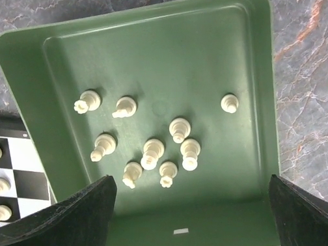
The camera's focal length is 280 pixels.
The approach depth from the fingertips to the green rectangular plastic tray @ (213, 58) is about 13.1 cm.
To center on the green rectangular plastic tray @ (213, 58), the arm must translate right.
